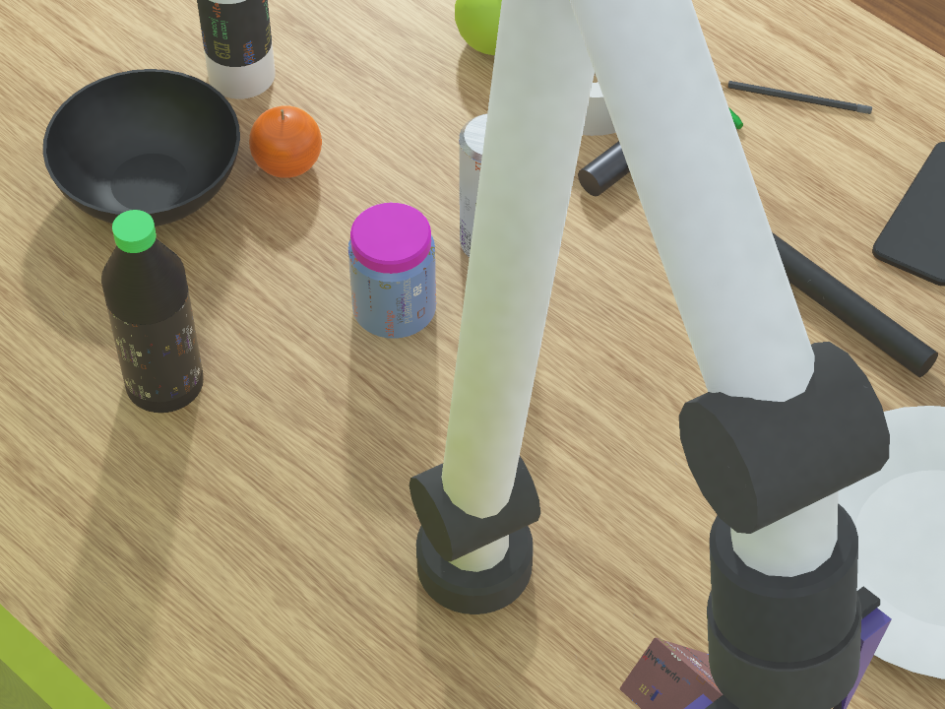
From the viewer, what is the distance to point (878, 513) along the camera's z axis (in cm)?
159.5

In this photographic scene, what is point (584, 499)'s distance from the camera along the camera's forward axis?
5.274ft

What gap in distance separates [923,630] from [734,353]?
66.8 cm

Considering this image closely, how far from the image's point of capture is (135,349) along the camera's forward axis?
1.591m

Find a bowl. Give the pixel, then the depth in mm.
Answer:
(142, 145), 1817 mm

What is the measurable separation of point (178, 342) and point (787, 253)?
502mm

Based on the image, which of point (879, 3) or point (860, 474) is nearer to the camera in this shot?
point (860, 474)

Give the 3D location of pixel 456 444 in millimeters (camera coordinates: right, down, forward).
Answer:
(-11, 60, 1390)

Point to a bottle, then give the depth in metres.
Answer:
[151,317], 1.558 metres

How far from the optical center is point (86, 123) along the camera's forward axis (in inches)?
70.77

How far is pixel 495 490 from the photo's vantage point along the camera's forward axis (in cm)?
143.3

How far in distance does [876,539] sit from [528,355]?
0.431 metres

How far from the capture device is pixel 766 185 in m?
1.797

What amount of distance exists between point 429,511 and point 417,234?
257 millimetres

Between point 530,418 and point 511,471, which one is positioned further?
point 530,418

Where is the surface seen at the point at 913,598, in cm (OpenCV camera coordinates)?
(32.6, 18.0, 155.1)

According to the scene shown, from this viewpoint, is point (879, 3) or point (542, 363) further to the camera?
point (879, 3)

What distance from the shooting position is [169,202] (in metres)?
1.781

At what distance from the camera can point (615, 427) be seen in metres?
1.647
